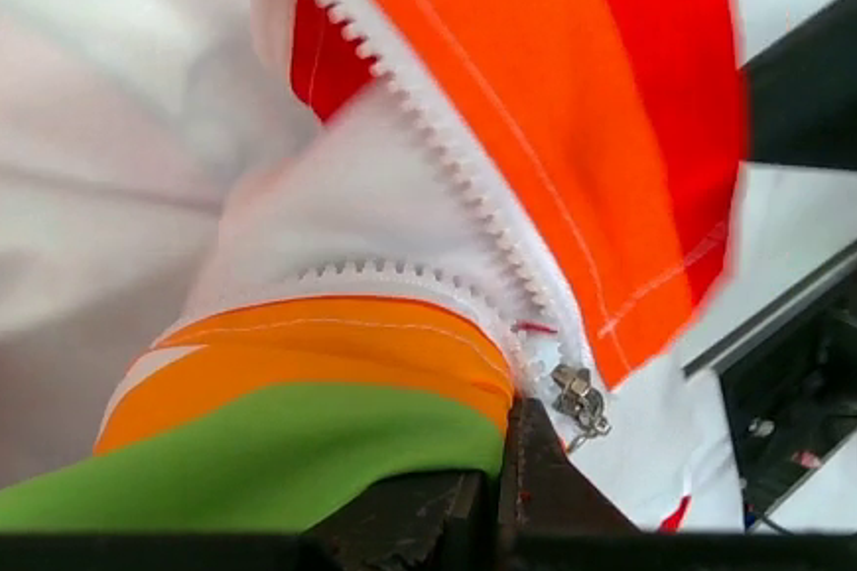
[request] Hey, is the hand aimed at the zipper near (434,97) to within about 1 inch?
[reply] No
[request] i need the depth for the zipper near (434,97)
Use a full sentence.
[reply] The zipper near (434,97) is at a depth of 4.8 inches.
